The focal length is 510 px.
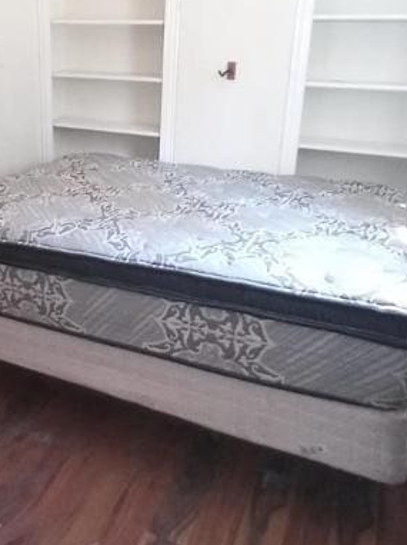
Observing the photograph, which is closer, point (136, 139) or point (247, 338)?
point (247, 338)

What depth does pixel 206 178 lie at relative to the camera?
248cm

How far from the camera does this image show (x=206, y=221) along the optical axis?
1890 millimetres

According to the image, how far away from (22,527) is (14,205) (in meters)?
1.08

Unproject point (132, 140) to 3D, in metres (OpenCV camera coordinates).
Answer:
(-0.51, -0.93, 3.45)

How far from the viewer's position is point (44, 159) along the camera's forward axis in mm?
3408

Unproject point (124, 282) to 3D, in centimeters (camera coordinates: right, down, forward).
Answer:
(-25, 3, 159)

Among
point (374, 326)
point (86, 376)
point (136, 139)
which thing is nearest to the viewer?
point (374, 326)

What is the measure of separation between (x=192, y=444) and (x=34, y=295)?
0.77 m

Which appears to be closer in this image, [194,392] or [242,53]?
[194,392]

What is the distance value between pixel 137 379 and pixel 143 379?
0.02 m

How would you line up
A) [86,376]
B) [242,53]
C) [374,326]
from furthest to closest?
[242,53]
[86,376]
[374,326]

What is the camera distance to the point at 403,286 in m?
1.52

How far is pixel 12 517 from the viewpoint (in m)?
1.56

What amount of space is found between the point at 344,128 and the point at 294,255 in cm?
168

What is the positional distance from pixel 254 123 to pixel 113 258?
1622 mm

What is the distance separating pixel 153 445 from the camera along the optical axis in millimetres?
1892

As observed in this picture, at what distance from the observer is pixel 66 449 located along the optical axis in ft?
5.98

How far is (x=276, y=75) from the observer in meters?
2.76

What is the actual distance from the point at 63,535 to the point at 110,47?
2.85m

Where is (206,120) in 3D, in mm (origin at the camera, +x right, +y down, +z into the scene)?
(10, -903, 2951)

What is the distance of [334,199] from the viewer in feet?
7.42

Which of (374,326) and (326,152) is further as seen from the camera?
(326,152)
